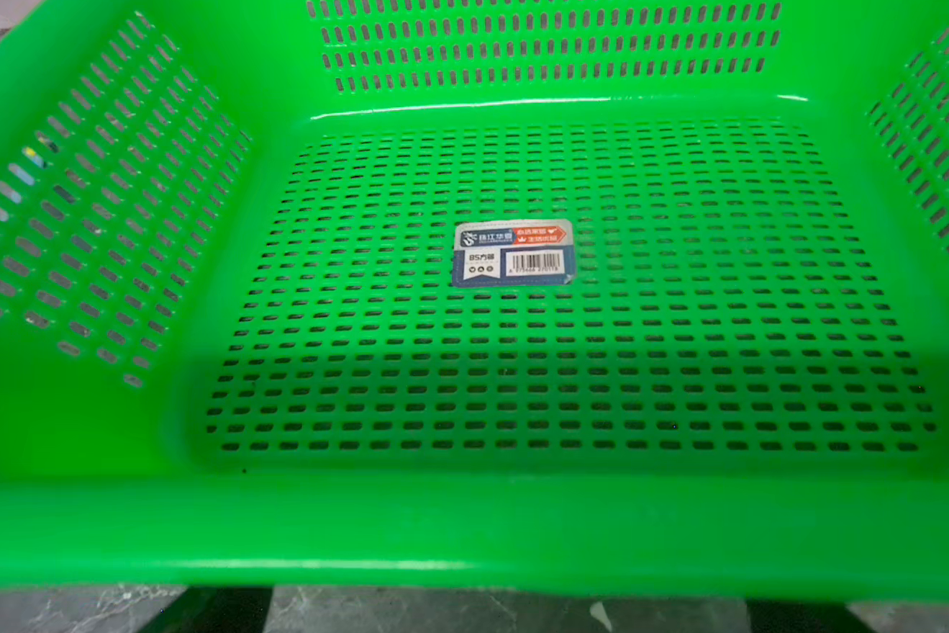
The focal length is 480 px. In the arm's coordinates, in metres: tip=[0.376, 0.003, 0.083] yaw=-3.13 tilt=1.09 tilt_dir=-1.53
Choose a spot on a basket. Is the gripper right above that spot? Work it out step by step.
Basket: pixel (852, 96)
Where the gripper would land: (516, 567)
Error right in the image ≈ 0.154 m
Error up in the image ≈ 0.185 m
Image right, in the arm's axes = (cos(yaw), sin(yaw)) = (cos(-3.13), sin(-3.13)) = (-1.000, -0.012)
Image up, in the arm's axes = (-sin(yaw), cos(yaw)) = (0.012, -1.000)
Move = error right × image right + error up × image up = 0.154 × (-1.000, -0.012) + 0.185 × (0.012, -1.000) = (-0.152, -0.187) m
New position = tip + move = (0.376, 0.003) + (-0.152, -0.187) = (0.224, -0.184) m
Distance to move = √((-0.152)² + (-0.187)²) = 0.241 m
Lined up (within 0.02 m)? 0.241 ≥ 0.02, so no
